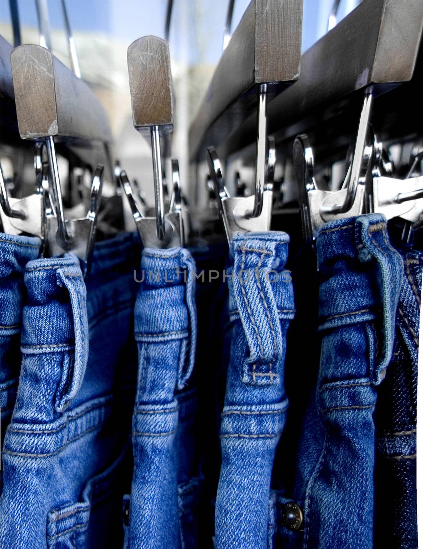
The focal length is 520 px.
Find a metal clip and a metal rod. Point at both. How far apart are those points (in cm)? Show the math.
Metal clip: at (77, 225), depth: about 25.0 cm
Metal rod: at (261, 151), depth: about 22.7 cm
Offset across the image: about 9.1 cm
Depth offset = 25.0 - 22.7 = 2.3 cm
Straight-line distance = sqrt(offset across the image^2 + depth offset^2) = sqrt(9.1^2 + 2.3^2) = 9.4 cm
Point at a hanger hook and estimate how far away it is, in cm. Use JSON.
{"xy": [158, 182], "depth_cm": 22.6}
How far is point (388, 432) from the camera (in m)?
0.220
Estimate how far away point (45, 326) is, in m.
0.215
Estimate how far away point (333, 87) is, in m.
0.233
